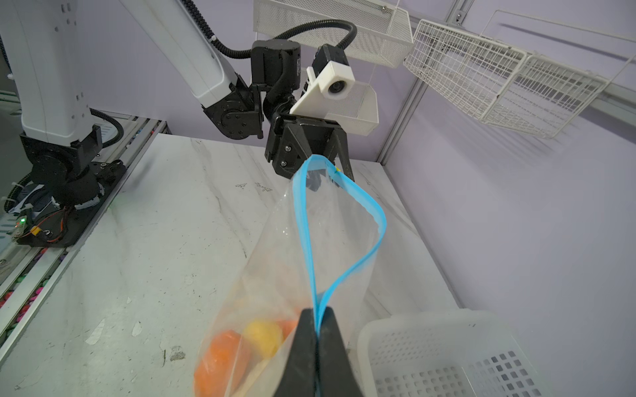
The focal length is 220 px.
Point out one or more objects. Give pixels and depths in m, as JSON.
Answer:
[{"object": "white perforated basket", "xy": [447, 343], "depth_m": 0.357}]

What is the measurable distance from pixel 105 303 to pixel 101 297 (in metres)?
0.012

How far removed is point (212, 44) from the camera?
0.929 feet

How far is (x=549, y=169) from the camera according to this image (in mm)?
370

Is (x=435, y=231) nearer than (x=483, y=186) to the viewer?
No

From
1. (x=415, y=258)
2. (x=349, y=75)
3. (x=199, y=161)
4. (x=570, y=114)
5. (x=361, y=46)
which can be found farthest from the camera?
(x=199, y=161)

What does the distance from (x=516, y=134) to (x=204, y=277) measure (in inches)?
24.57

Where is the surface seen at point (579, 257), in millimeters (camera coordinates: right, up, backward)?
(388, -90, -327)

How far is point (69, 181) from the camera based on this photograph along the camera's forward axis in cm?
37.1

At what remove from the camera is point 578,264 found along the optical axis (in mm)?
328

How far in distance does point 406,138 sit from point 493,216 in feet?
1.172

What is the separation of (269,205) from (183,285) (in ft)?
0.758

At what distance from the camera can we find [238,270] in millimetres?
409

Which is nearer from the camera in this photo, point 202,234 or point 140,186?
point 202,234

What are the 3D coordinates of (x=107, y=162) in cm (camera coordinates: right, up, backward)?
(-45.6, 6.0, -49.2)

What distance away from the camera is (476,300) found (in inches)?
18.40

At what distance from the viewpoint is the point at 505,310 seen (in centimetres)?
41.3

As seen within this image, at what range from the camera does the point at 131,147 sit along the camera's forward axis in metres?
0.558
